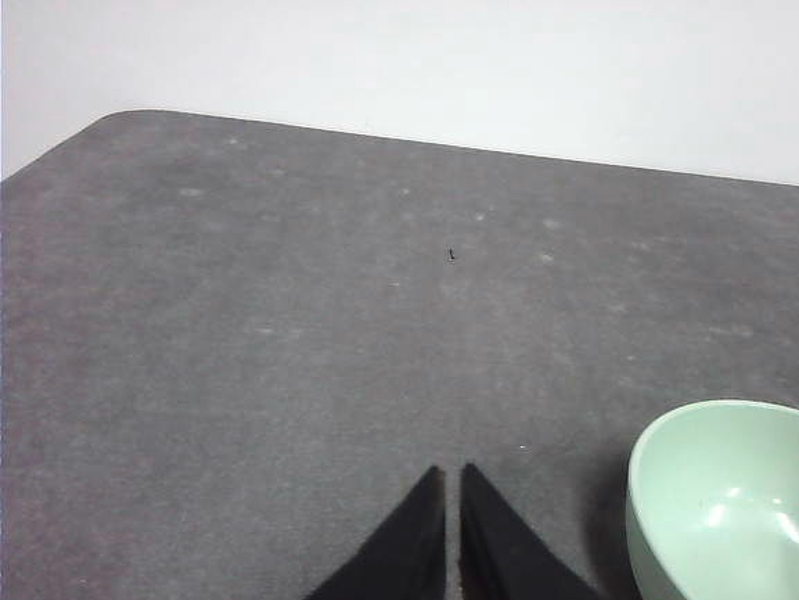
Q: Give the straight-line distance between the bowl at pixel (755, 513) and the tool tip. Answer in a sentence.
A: Measured from the fingertips, the bowl at pixel (755, 513) is 22.6 cm away.
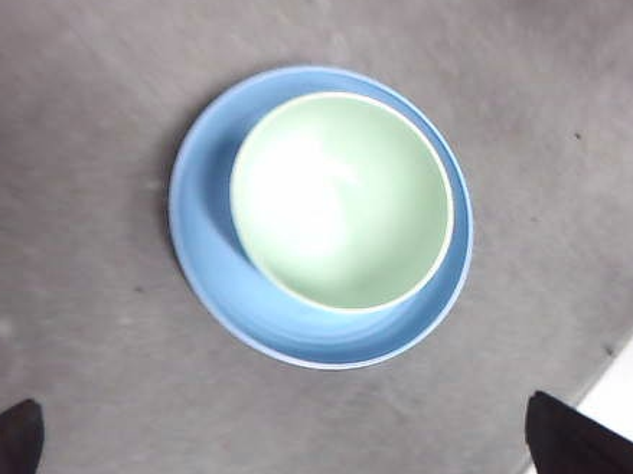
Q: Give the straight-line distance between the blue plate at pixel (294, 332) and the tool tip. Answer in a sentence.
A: Measured from the fingertips, the blue plate at pixel (294, 332) is 29.5 cm away.
